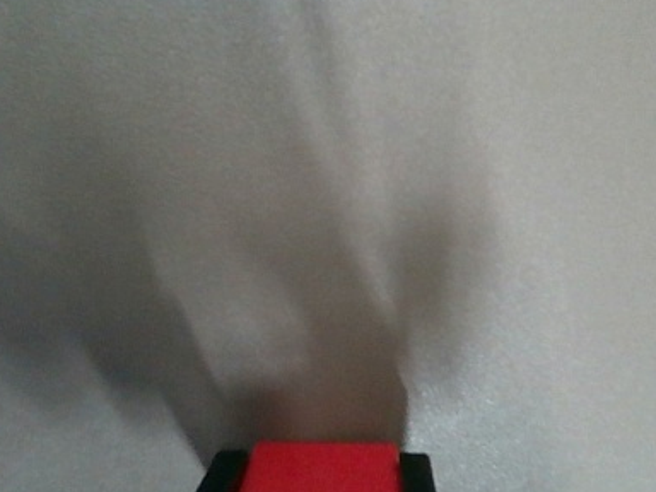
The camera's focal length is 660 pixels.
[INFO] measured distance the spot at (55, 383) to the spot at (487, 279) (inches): 4.1
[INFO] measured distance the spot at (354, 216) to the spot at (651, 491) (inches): 4.2
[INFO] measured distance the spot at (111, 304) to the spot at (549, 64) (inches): 4.3
